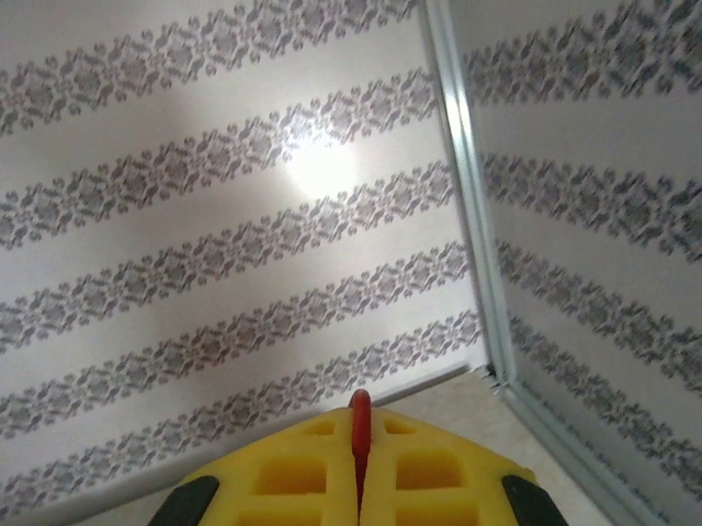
Estimate the real-world distance between the spot at pixel [381, 356] and the spot at pixel [663, 29]. Use inches.
=> 22.6
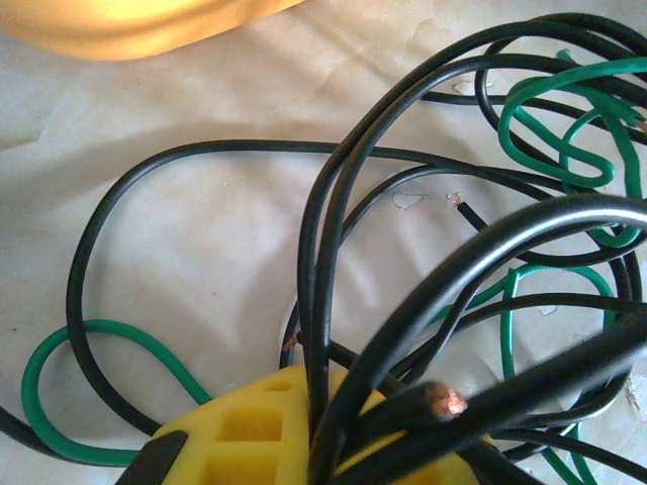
Estimate the real-world distance between the spot at pixel [63, 353] and the spot at pixel [39, 266]. Use inches.
=> 0.9
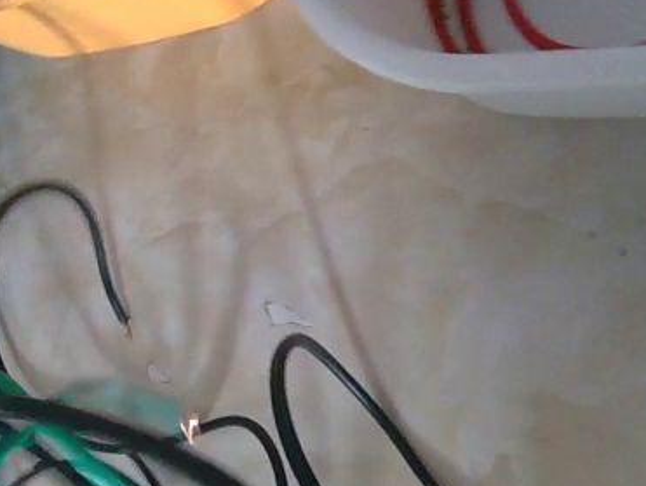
Estimate the real-world distance between the spot at pixel [291, 288] and the spot at pixel [434, 27]. Use inches.
=> 3.2
